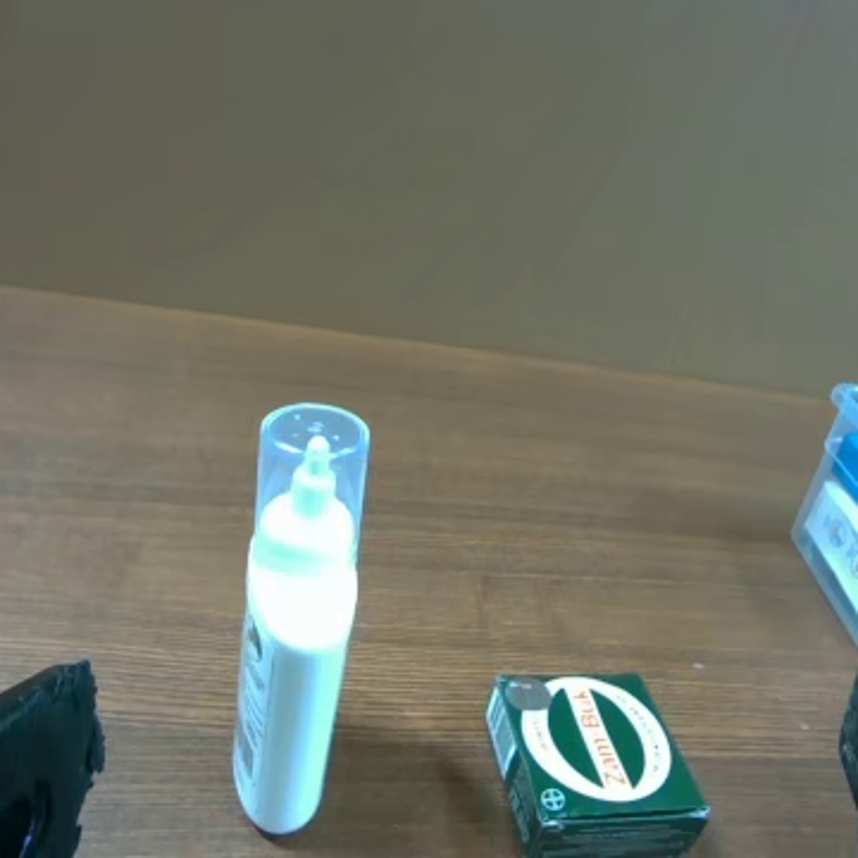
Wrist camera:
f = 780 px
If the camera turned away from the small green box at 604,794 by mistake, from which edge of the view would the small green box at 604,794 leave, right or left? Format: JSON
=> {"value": "right"}
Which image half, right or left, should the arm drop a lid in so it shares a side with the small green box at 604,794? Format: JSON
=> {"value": "right"}
